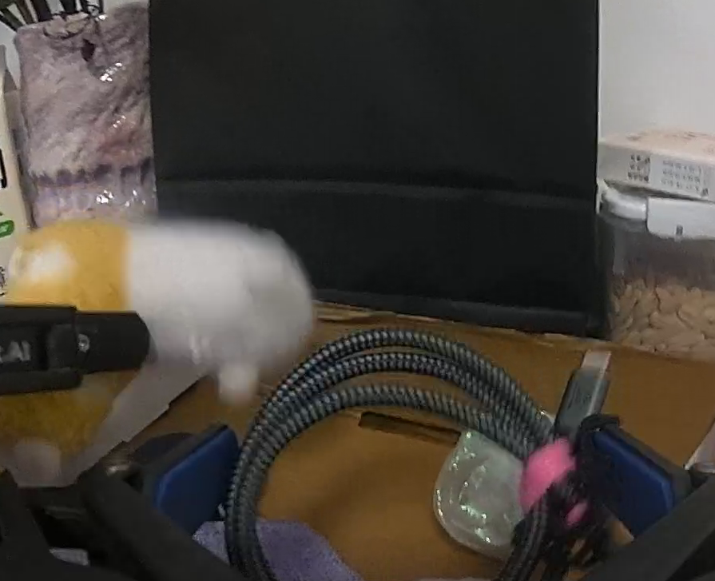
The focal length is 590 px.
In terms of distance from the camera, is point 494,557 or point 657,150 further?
point 657,150

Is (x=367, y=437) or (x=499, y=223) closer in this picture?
(x=499, y=223)

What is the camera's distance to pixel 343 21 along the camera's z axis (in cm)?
27.8

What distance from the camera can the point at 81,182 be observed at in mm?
351

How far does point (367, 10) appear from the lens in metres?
0.272

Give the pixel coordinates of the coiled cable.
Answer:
[383,356]

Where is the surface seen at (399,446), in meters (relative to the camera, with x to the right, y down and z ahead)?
(0.021, 0.082, 0.305)

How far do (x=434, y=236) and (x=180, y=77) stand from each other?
0.573 ft

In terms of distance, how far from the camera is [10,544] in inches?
2.47

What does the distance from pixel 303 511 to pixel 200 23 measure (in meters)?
0.264

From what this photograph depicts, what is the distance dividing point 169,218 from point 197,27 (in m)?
0.119

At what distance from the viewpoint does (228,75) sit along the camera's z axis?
0.312 metres

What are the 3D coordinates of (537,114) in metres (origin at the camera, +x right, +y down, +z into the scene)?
(0.083, -0.083, 0.261)

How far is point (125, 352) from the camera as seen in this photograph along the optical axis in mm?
151

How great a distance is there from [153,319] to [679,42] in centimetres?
35.4

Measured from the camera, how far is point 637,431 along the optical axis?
0.255 m

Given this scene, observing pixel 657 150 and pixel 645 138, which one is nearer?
pixel 657 150

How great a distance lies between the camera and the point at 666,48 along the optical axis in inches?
12.93
